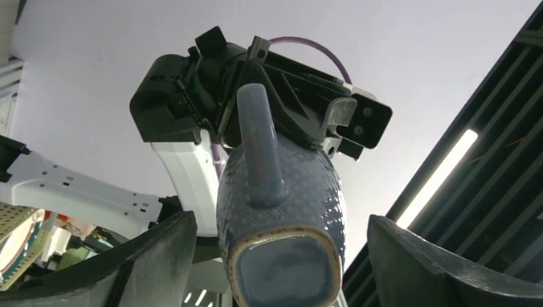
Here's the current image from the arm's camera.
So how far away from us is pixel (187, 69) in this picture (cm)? 35.2 centimetres
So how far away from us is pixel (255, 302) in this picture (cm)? 11.8 centimetres
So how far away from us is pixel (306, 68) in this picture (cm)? 26.5 centimetres
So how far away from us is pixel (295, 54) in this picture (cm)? 74.7 centimetres
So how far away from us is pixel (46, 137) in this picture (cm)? 78.2 centimetres
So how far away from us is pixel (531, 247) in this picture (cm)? 174.4 centimetres
